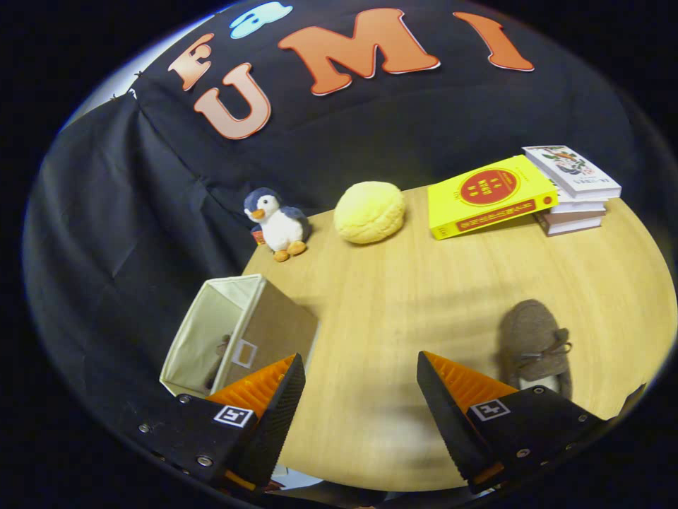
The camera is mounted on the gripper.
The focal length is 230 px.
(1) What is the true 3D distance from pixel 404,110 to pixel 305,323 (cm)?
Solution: 62.1 centimetres
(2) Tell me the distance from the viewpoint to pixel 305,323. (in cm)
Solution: 39.7 centimetres
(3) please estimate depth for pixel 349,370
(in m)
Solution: 0.333 metres
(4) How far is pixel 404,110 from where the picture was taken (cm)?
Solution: 47.7 centimetres
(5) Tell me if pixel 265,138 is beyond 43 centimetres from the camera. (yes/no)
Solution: yes
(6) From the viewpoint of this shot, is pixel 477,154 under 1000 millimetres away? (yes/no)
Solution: yes
